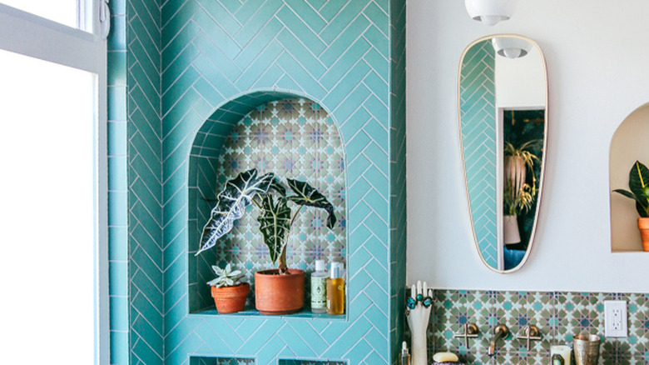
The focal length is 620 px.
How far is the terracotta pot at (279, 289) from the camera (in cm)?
222.9
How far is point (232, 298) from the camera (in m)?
2.262
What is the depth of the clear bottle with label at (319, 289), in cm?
227.0
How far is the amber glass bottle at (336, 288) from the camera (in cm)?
222.1
